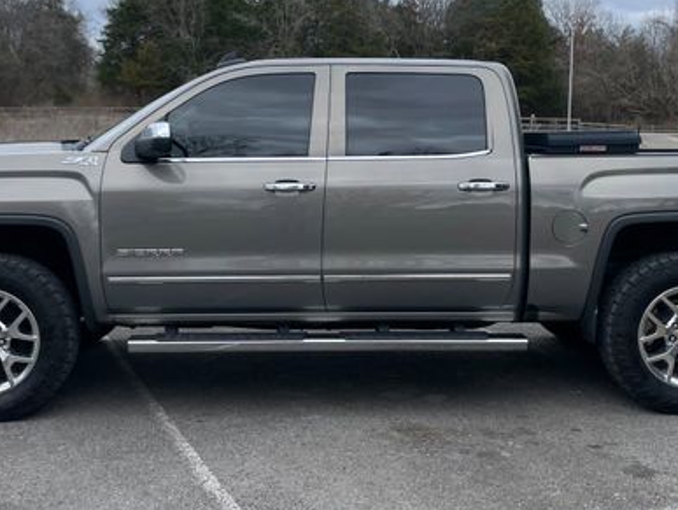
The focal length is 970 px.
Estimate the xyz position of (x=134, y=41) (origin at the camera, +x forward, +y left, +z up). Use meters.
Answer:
(72.68, 15.43, 16.08)

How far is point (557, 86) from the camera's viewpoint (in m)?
65.0

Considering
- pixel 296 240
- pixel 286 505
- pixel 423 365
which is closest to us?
pixel 286 505

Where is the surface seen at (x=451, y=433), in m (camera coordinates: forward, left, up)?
(5.22, -0.60, -0.94)

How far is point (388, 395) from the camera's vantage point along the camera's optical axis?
19.6 ft

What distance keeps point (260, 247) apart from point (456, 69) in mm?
1546

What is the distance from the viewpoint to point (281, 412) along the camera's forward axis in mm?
5622

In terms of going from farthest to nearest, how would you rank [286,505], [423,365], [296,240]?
[423,365] > [296,240] > [286,505]

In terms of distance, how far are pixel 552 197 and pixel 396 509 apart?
2.02 m

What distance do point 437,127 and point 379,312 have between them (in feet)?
3.61

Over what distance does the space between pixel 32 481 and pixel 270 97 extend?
7.74ft

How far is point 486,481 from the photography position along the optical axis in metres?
4.52

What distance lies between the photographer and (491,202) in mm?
5312

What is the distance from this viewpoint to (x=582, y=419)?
547 cm

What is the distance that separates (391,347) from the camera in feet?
17.5

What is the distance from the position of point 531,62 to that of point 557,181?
61.0 metres

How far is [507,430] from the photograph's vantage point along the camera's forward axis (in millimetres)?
5290

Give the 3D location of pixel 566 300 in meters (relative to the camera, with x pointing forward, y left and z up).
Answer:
(5.44, -1.27, -0.25)

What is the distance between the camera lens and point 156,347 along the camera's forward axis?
17.5 ft

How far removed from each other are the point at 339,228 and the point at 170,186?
94 cm

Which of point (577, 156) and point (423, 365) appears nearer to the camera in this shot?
point (577, 156)

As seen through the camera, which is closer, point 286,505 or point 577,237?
point 286,505

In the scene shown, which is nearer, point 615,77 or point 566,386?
point 566,386
